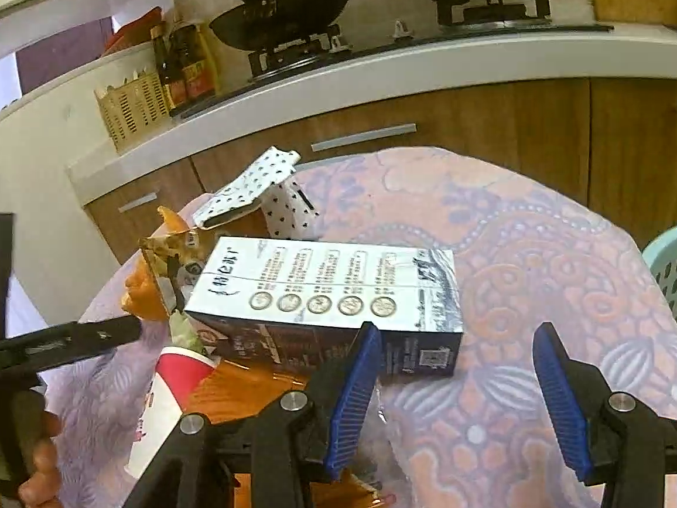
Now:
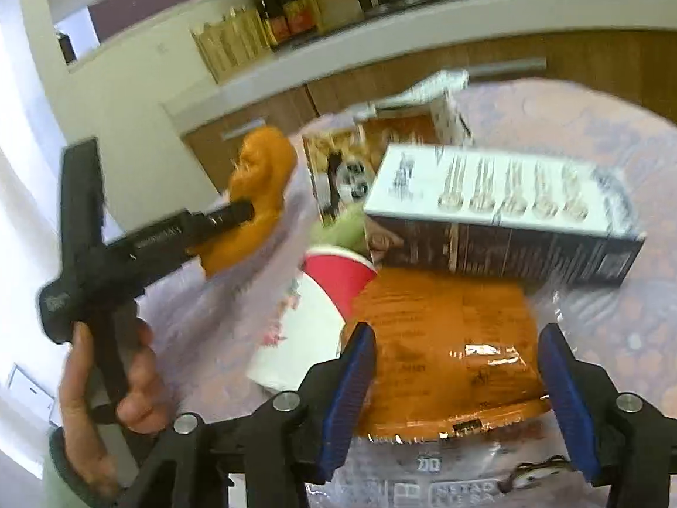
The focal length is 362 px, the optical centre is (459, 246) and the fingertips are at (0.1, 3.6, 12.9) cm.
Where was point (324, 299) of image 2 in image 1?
[170, 397]
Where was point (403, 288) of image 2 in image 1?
[228, 387]
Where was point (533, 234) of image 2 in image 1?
[337, 331]
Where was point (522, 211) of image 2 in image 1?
[327, 308]
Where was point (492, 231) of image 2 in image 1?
[296, 329]
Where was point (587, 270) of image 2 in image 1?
[407, 364]
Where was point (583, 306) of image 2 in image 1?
[421, 398]
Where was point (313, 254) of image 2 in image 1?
[163, 354]
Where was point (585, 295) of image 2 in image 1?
[424, 386]
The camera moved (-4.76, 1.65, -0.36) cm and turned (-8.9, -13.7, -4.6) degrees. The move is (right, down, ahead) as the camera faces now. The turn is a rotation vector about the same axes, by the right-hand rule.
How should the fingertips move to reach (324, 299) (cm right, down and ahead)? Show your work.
Match in image 1: (170, 397)
Lens distortion: too large to triangulate
Depth by eye ≈ 15.4 cm
Right of the camera ≈ -6.1 cm
Down from the camera ≈ 2.4 cm
From the fingertips = (right, down, depth) − fingertips = (-6.1, 2.4, 15.4) − (0.1, 3.6, 12.9) = (-6.2, -1.2, 2.5) cm
If I closed now, would that point be between the fingertips? no
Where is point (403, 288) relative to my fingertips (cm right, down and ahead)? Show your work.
Match in image 1: (228, 387)
Lens distortion: too large to triangulate
Depth by eye ≈ 16.0 cm
Right of the camera = (x − centre x) × depth / focal length = (403 − 459) × 16.0 / 362 = -2.5 cm
Down from the camera = (y − centre y) × depth / focal length = (288 − 246) × 16.0 / 362 = 1.9 cm
From the fingertips = (right, down, depth) − fingertips = (-2.5, 1.9, 16.0) − (0.1, 3.6, 12.9) = (-2.6, -1.7, 3.1) cm
If I closed now, would that point be between the fingertips? no
